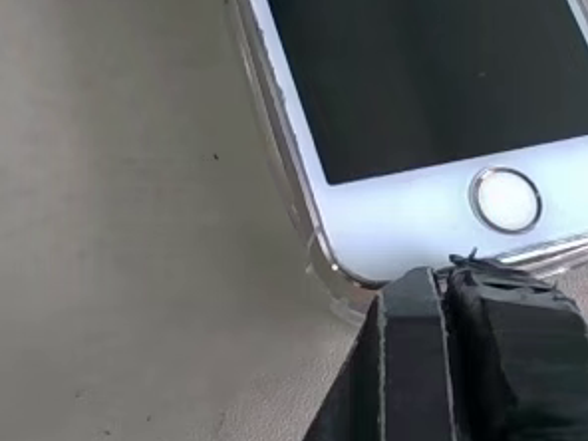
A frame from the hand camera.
### Width across the home button, please.
A gripper closing on the home button needs an opening of about 1.1 centimeters.

### Next, the distance between the phone at (521, 149) and the case at (551, 259).
The actual distance between the phone at (521, 149) and the case at (551, 259) is close to 1.7 centimeters.

### At what distance from the camera does the case appear?
Along the camera's viewing axis, the case is 11.3 centimeters out.

